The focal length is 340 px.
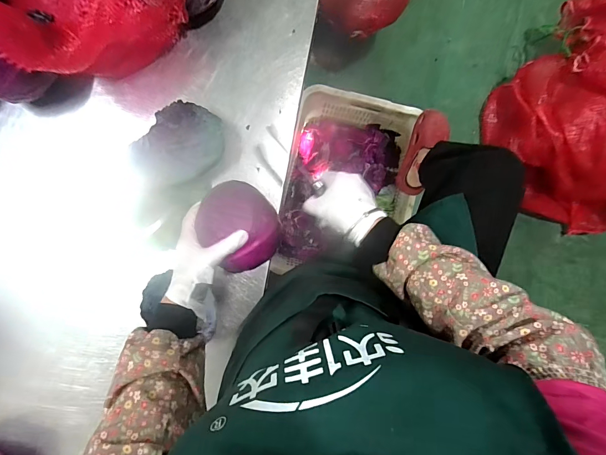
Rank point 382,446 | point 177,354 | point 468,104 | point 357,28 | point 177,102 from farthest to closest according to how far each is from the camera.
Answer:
point 468,104
point 357,28
point 177,102
point 177,354
point 382,446

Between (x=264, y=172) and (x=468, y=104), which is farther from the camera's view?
(x=468, y=104)

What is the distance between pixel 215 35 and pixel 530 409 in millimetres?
668

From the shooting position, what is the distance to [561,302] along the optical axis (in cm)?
139.7

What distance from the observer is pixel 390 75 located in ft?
4.357

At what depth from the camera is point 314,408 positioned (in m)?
0.243

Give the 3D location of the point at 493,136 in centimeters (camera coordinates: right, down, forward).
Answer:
(75.2, -35.8, 134.9)

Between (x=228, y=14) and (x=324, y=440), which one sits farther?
(x=228, y=14)

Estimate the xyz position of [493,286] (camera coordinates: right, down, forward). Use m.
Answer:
(0.213, 0.065, 0.382)

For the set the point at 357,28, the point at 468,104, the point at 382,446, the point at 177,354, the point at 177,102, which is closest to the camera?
the point at 382,446

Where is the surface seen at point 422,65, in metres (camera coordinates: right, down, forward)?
(0.486, -0.657, 1.388)

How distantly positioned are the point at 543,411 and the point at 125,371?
1.321 feet

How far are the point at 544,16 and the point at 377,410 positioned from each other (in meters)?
1.838

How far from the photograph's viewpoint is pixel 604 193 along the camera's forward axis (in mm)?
1265

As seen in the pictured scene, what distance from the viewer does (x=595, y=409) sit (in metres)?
0.239

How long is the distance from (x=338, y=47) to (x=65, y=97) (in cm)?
102.1

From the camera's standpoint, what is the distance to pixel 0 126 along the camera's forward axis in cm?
59.1

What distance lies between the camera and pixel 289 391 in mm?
258

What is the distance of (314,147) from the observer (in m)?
1.249

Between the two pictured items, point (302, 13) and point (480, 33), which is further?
point (480, 33)

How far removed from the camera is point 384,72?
133.9cm

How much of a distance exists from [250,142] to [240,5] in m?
0.242

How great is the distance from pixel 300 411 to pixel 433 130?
3.242 ft
